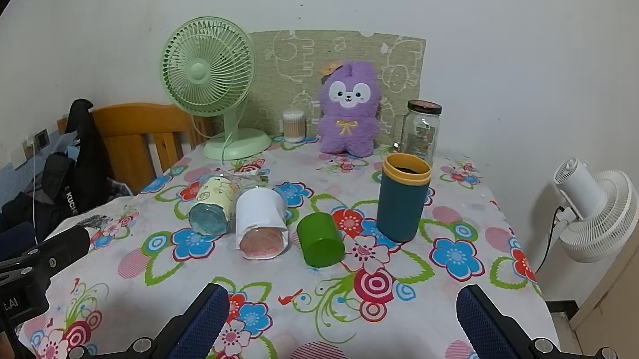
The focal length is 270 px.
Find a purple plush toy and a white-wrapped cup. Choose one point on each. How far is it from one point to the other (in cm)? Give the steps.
Purple plush toy: pixel (348, 127), depth ≈ 56.8 cm
White-wrapped cup: pixel (262, 231), depth ≈ 30.6 cm
Offset in the image plane ≈ 22.7 cm
Depth offset = 56.8 - 30.6 = 26.2 cm
Distance = √(offset in the image plane² + depth offset²) = √(22.7² + 26.2²) = 34.7 cm
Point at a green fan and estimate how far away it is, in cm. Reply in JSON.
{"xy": [208, 57], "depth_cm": 41.2}
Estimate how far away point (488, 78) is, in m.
0.553
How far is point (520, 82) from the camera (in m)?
0.540
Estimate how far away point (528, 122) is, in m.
0.590
